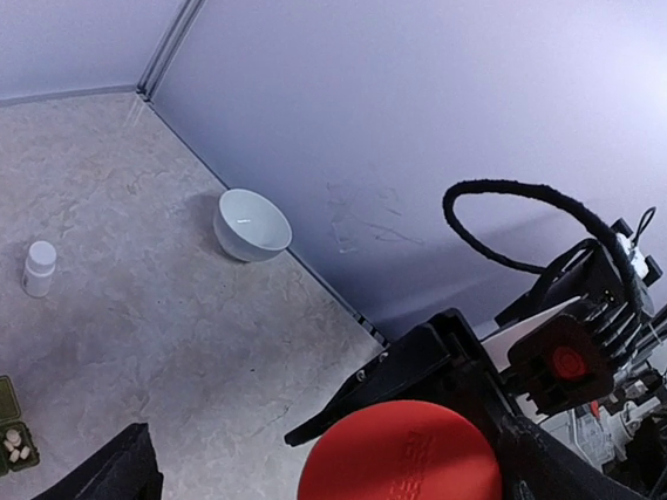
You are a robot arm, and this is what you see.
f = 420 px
1. does the surface at (645, 94) sit closer to the lens than the surface at (257, 46) does
Answer yes or no.
Yes.
2. What's the camera depth reading for the surface at (325, 120)? Give it in inches.
26.9
3. What's the distance to the surface at (664, 149) from the camera position? Give it in inches.
19.0
